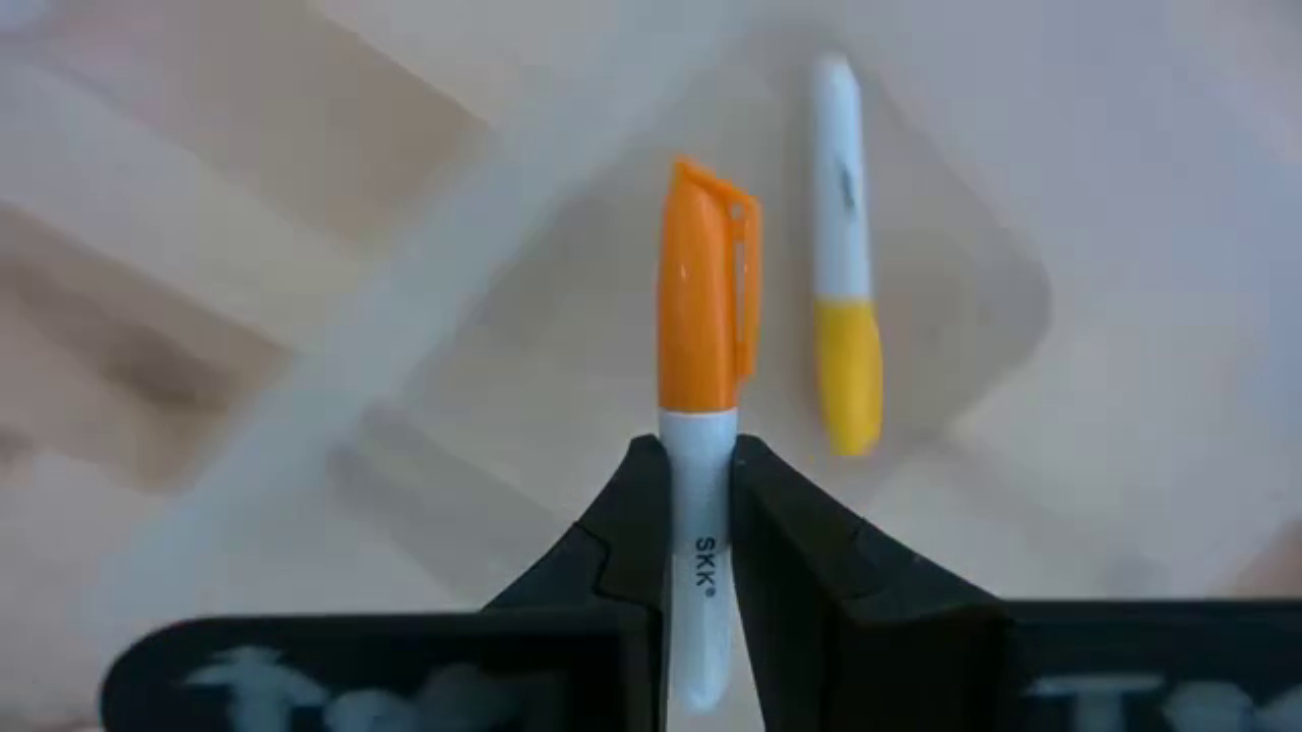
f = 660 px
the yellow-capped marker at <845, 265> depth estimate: 15.0 centimetres
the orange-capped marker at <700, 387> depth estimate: 9.3 centimetres
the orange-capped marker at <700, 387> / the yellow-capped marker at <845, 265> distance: 7.3 centimetres
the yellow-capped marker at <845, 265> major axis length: 9.1 centimetres
